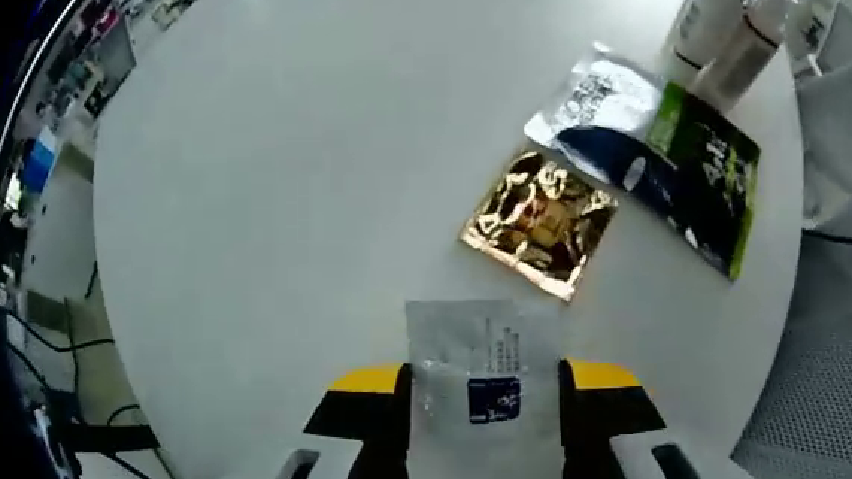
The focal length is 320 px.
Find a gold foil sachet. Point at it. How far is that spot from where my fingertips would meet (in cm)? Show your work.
Where the fingertips would meet: at (465, 349), depth ≈ 12.4 cm
Gold foil sachet: at (540, 220), depth ≈ 15.7 cm
Ahead = object depth − fingertip depth = 15.7 − 12.4 = 3.3 cm
Right of the fingertips ≈ 3.8 cm
Down from the fingertips ≈ -5.4 cm
Straight-line distance = √(ahead² + right² + down²) = √(3.3² + 3.8² + (-5.4)²) = 7.4 cm
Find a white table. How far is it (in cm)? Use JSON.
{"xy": [308, 145], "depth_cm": 18.2}
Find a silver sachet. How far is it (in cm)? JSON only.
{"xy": [596, 105], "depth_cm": 17.9}
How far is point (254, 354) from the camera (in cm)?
13.8
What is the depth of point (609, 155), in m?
0.17
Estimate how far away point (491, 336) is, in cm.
12.5
